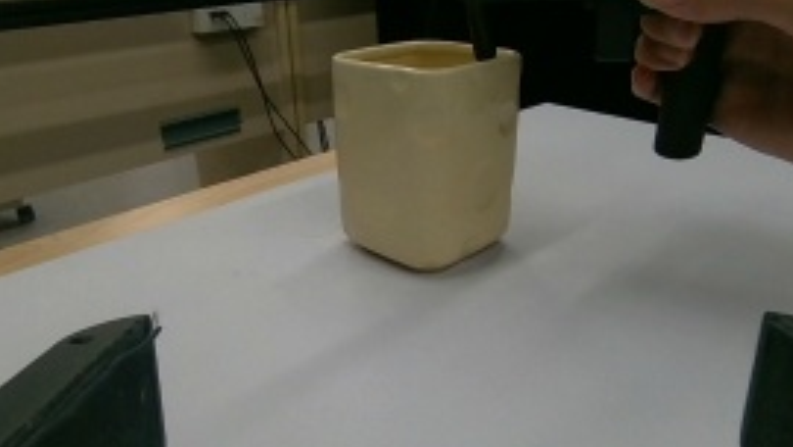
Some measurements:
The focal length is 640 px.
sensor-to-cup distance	0.302 meters
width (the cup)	0.095 meters
